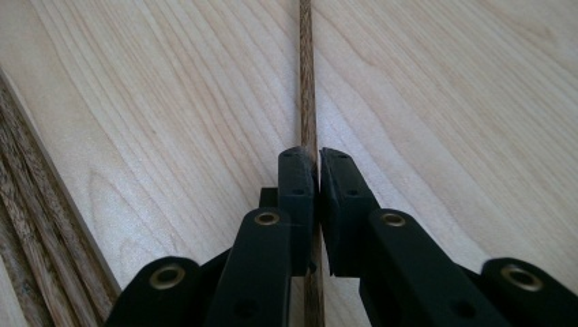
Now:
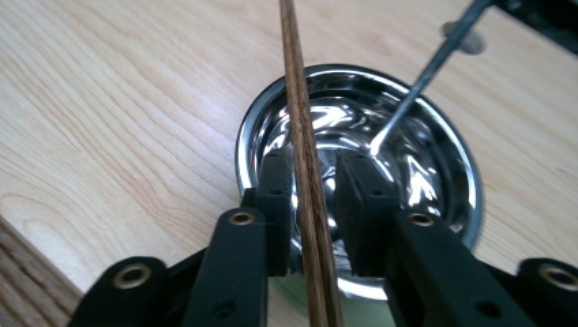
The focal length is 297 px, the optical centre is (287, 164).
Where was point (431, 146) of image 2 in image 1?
out of view
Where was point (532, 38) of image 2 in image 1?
out of view
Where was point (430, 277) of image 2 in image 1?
on the gripper
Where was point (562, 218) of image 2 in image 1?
out of view
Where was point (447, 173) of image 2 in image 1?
out of view
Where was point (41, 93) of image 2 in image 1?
[244, 156]
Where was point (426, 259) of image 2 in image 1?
on the gripper
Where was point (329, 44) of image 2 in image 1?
out of view
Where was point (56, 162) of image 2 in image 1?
hidden
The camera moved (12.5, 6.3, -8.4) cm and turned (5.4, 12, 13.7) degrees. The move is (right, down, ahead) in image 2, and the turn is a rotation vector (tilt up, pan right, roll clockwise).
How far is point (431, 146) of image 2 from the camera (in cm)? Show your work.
Match in image 1: out of view, so can't triangulate
Estimated depth ≈ 18.6 cm
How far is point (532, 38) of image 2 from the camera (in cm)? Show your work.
Match in image 1: out of view, so can't triangulate
Estimated depth ≈ 33.3 cm
